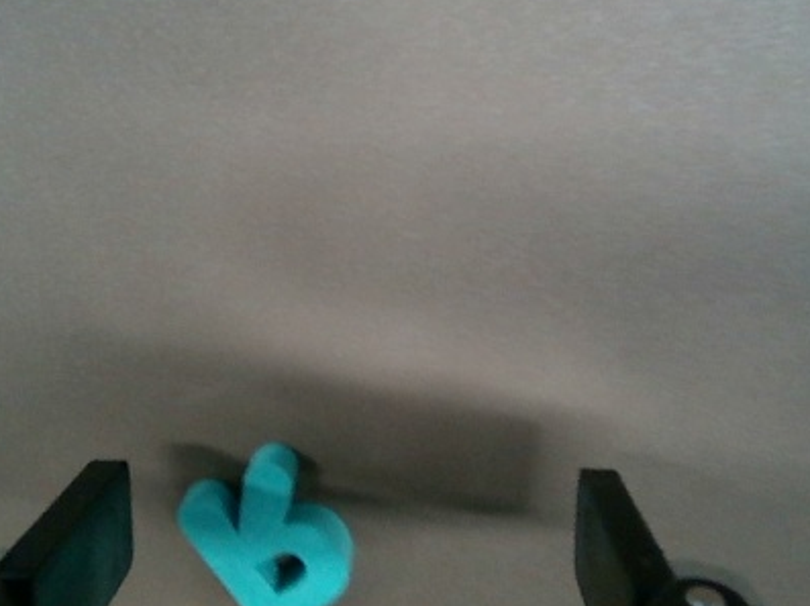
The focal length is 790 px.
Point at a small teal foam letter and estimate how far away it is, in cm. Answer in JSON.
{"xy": [266, 539], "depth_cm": 15.2}
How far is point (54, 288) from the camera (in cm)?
14.8
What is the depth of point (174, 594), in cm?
16.4
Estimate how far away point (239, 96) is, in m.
0.140
